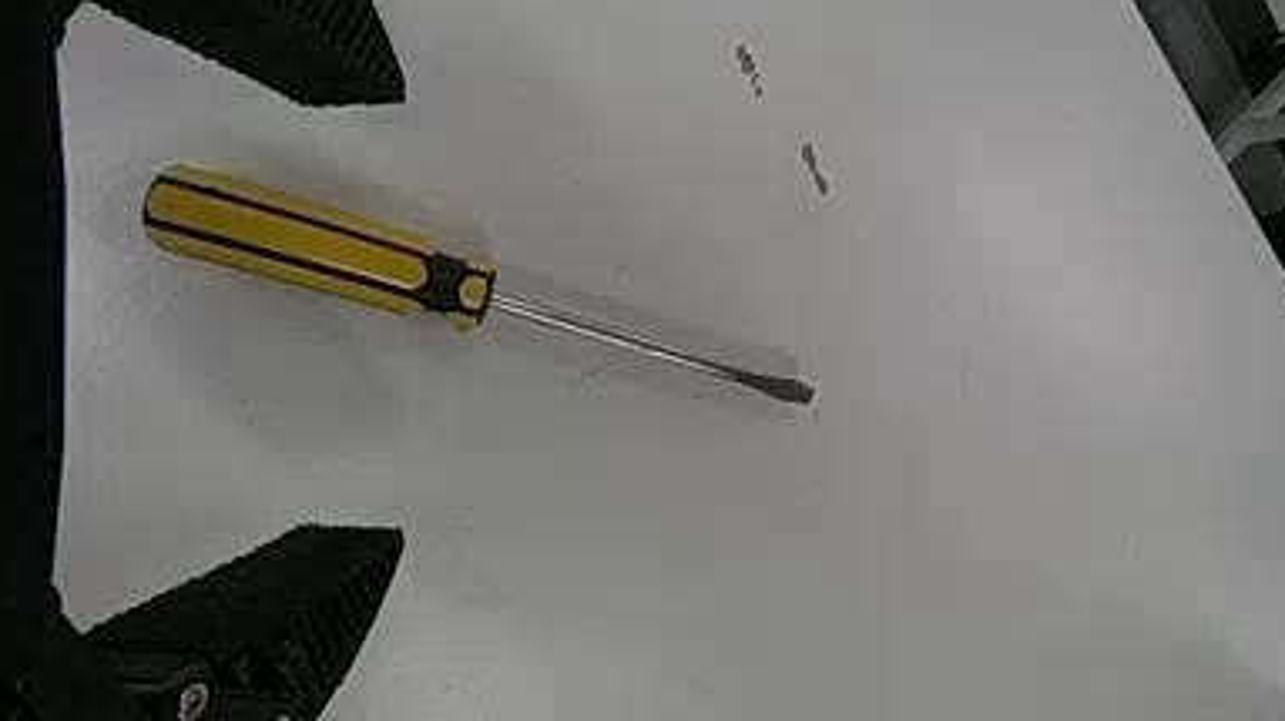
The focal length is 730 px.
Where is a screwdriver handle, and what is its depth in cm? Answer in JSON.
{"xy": [216, 219], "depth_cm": 16.2}
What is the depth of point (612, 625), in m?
0.219
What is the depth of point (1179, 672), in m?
0.295
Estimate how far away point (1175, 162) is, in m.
0.273
